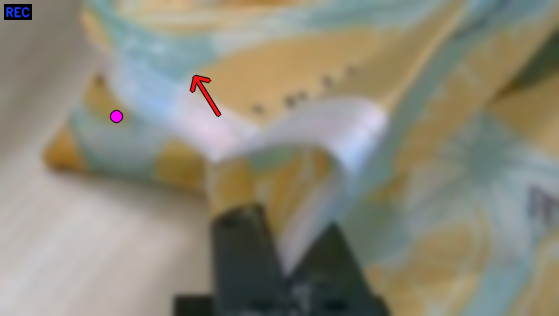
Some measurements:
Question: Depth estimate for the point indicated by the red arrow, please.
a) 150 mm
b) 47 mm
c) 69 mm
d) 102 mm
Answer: a) 150 mm

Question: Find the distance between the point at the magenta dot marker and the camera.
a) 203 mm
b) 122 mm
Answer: a) 203 mm

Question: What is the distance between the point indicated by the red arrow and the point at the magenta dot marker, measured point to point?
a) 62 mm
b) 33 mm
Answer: a) 62 mm

